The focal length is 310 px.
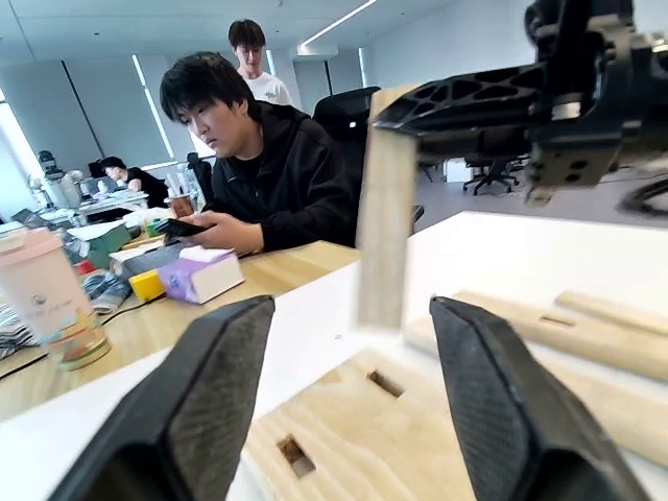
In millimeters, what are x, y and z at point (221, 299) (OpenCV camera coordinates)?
(-216, 43, 559)

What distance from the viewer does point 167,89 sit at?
0.764 m

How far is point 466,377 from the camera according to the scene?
7.4 centimetres

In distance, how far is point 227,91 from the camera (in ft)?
2.579

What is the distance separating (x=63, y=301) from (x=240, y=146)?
583 millimetres

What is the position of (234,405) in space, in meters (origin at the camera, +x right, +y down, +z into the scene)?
(-0.025, 0.029, 0.071)

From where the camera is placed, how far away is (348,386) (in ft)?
0.875

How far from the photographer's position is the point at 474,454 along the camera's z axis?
0.070m

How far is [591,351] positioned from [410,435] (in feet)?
0.623

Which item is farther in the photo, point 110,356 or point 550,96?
point 110,356

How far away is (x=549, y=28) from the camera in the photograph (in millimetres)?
140

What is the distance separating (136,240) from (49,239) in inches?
31.10

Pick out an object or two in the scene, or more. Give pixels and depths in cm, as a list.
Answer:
- cup (47, 299): 39.4 cm
- purple box (204, 278): 55.0 cm

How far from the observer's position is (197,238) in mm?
725

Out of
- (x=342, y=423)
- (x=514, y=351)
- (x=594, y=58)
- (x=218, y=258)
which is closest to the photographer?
(x=514, y=351)

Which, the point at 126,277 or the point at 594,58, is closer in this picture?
the point at 594,58

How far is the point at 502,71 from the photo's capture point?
152 mm

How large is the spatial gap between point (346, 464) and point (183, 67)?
0.918 metres
